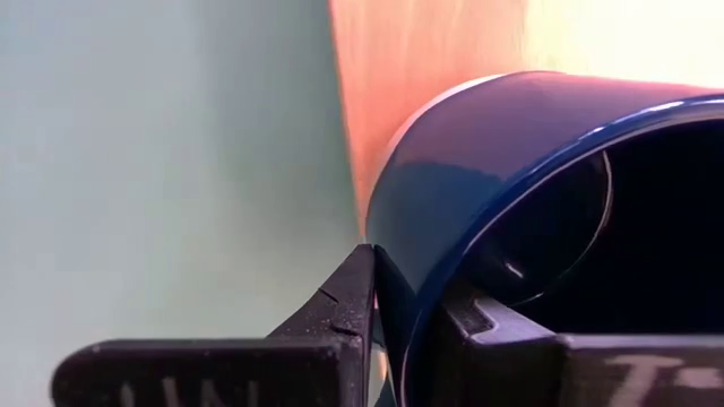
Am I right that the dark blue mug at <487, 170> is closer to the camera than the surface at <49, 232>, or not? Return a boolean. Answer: true
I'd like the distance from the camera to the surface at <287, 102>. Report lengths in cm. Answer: 17.9 centimeters.
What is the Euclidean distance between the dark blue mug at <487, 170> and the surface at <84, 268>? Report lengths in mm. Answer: Straight line: 206 millimeters.
